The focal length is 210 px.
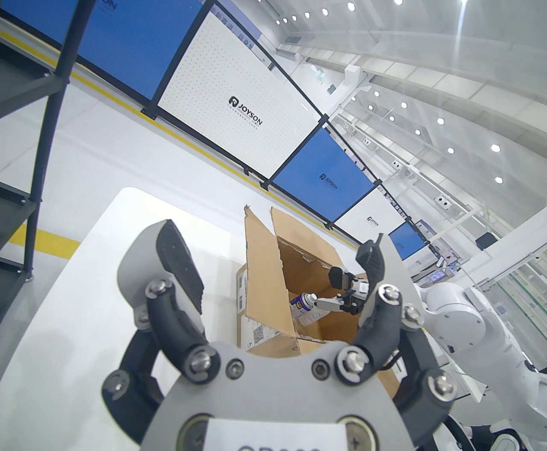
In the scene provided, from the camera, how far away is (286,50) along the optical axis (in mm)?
7961

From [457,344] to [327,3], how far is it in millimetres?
9695

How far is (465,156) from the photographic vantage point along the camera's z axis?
5769 mm

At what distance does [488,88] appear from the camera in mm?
4186

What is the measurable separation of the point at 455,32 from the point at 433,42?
2.362ft

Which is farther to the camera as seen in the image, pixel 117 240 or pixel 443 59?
pixel 443 59

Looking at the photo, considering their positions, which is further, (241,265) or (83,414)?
(241,265)

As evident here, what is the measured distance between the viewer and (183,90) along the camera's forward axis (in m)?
1.906

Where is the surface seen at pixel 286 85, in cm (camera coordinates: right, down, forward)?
(9.5, -144.7, 204.9)

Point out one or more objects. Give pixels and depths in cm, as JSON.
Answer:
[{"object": "blue-labelled can", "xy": [305, 305], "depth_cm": 49.1}, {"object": "box", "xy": [266, 265], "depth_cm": 36.5}]

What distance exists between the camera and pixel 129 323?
0.313m

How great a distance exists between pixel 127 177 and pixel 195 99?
1.180 m

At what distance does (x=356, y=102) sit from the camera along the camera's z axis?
794.3 cm

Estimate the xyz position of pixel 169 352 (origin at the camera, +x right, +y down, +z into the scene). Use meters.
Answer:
(-0.047, 0.055, 0.085)

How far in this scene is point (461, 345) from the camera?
0.311m

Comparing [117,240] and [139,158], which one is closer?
[117,240]

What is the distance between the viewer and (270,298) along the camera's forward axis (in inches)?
12.42

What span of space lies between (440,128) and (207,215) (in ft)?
24.403
